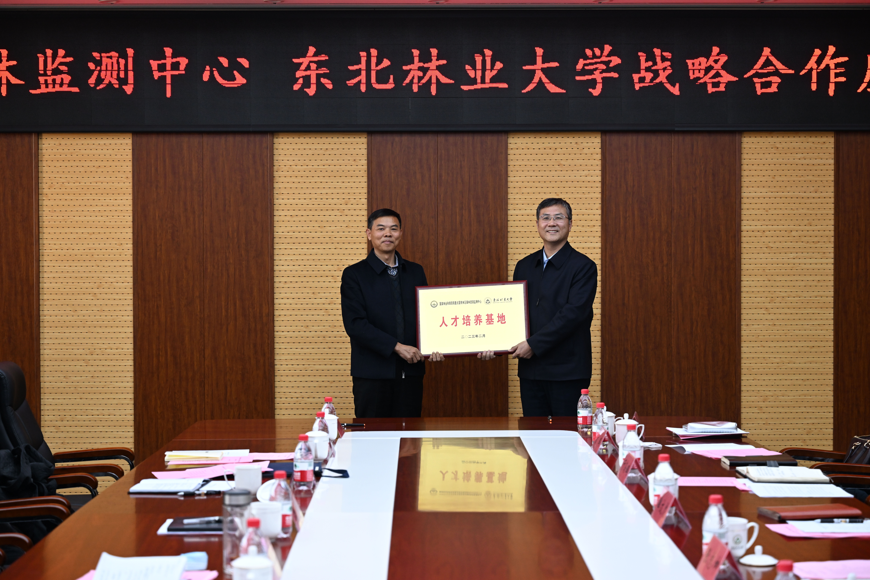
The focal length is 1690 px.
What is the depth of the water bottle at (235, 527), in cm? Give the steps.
Endpoints: (236, 488), (230, 576)
Real span ≈ 21.2 cm
Span in pixels = √((236 - 230)² + (576 - 488)²) = 88 px
Distance from the camera = focal length × real span / span in pixels = 1690 × 21.2 / 88 = 407.1 cm
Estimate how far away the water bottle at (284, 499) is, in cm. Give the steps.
Endpoints: (279, 470), (282, 538)
Real span ≈ 18.4 cm
Span in pixels = √((282 - 279)² + (538 - 470)²) = 68 px
Distance from the camera = focal length × real span / span in pixels = 1690 × 18.4 / 68 = 457.3 cm
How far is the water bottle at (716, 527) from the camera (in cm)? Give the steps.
Endpoints: (719, 494), (701, 553)
Real span ≈ 14.6 cm
Span in pixels = √((719 - 701)² + (553 - 494)²) = 62 px
Distance from the camera = focal length × real span / span in pixels = 1690 × 14.6 / 62 = 398.0 cm
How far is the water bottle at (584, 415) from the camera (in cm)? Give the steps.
Endpoints: (584, 389), (584, 437)
Real span ≈ 20.1 cm
Span in pixels = 437 - 389 = 48 px
Distance from the camera = focal length × real span / span in pixels = 1690 × 20.1 / 48 = 707.7 cm
